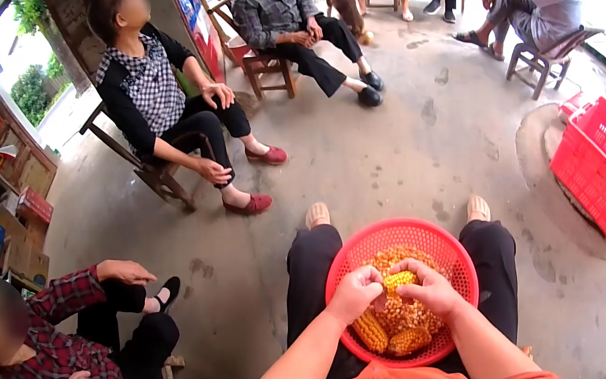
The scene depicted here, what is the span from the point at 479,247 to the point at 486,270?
6.1cm

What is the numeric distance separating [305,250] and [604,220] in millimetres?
1315

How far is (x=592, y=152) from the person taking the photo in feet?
2.14

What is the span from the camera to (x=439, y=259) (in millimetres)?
563

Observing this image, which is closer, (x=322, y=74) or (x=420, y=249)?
(x=420, y=249)

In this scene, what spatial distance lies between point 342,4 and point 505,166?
1.67m

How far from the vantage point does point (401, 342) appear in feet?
1.50

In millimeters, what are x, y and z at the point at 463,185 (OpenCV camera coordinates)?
(682, -23, 1079)

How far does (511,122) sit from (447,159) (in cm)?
54.3

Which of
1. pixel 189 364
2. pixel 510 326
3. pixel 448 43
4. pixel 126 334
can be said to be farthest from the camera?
pixel 448 43

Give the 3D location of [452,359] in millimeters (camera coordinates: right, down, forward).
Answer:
(256, 310, 394)

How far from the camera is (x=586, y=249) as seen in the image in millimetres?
743

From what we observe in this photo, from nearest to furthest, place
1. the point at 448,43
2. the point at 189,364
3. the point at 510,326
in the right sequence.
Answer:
the point at 510,326 < the point at 189,364 < the point at 448,43

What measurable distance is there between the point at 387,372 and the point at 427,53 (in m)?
2.04

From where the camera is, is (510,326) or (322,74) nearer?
(510,326)

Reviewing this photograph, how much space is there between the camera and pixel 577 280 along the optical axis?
693mm

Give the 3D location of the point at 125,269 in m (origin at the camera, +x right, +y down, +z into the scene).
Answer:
(-0.549, 0.225, 0.711)

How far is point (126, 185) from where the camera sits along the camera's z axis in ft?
5.37

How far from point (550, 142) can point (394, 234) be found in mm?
1194

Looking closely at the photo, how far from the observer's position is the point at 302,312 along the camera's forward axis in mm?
516

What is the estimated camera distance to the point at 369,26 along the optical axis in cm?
213.2

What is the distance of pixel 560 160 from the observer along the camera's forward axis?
0.88m

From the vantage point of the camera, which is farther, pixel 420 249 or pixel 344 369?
pixel 420 249
